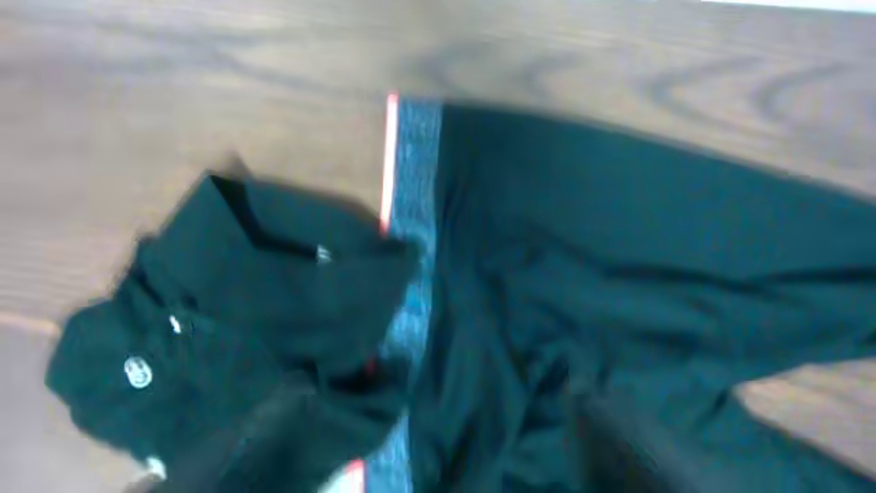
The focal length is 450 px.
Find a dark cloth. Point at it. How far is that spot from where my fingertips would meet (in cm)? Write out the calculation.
Where the fingertips would meet: pixel (436, 404), depth ≈ 9.5 cm
Dark cloth: pixel (251, 403), depth ≈ 27.0 cm
Forward = object depth − fingertip depth = 27.0 − 9.5 = 17.5 cm
Right of the fingertips ≈ -11.5 cm
Down from the fingertips ≈ 6.1 cm
Straight-line distance = √(forward² + right² + down²) = √(17.5² + (-11.5)² + 6.1²) = 21.8 cm
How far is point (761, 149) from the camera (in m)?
0.37
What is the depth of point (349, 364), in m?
0.29
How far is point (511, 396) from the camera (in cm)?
31.2
